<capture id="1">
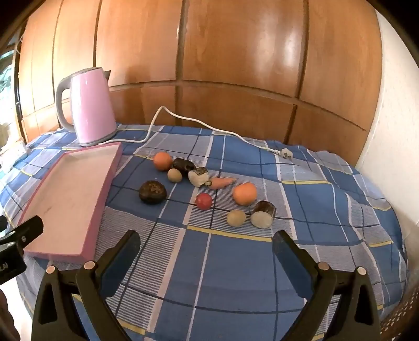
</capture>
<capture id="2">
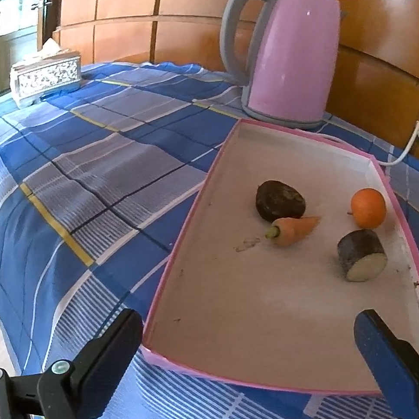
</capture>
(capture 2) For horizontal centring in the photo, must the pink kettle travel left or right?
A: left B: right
A

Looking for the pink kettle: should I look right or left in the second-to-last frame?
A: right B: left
B

